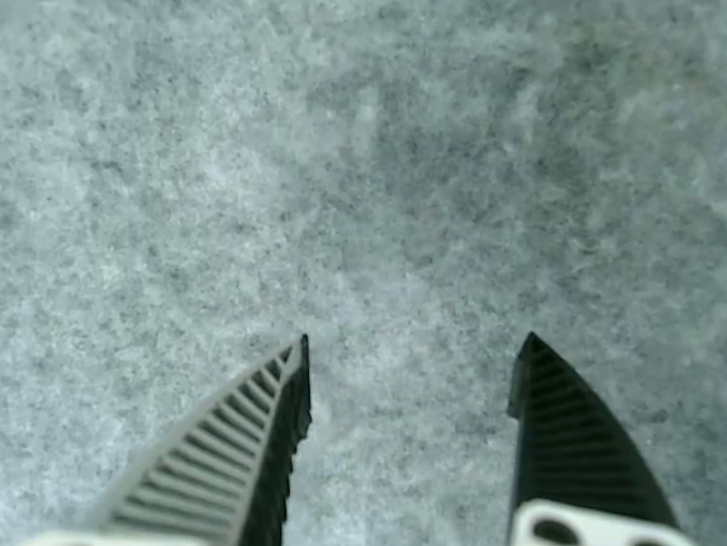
Check: the spot at (364, 72) nearer than 300 millimeters to camera?

Yes

Which is farther out, the spot at (609, 468) or the spot at (86, 407)?

spot at (86, 407)

I need to know: is the spot at (158, 101) over 60 millimeters from the camera?

Yes

